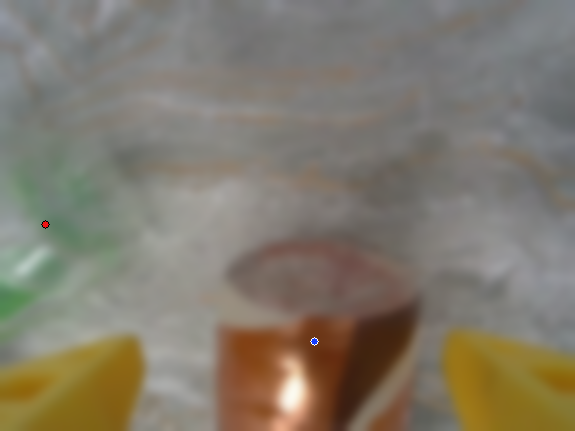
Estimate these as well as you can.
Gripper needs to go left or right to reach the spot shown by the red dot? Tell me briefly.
Left, judging by the image.
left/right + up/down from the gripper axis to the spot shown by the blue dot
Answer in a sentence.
It needs 0.005 m to the right and 0.012 m up.
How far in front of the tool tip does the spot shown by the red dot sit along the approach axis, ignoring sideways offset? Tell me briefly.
About 0.030 m, forward only.
